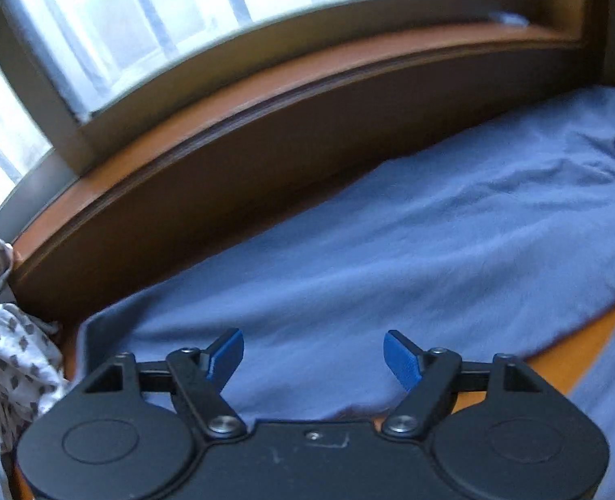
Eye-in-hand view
Given 10 centimeters, is the blue garment @ x=388, y=246 nearer the camera than that? Return JSON. Answer: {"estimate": false}
Given 8.7 centimeters, is the wooden tabletop @ x=558, y=363 nearer the camera than that? Return JSON. Answer: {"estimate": false}
Given 30 centimeters, is the surface at x=568, y=335 nearer the camera than that? Return JSON. Answer: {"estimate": true}
Given 8 centimeters, is the surface at x=319, y=400 nearer the camera than that? Return JSON. Answer: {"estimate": false}
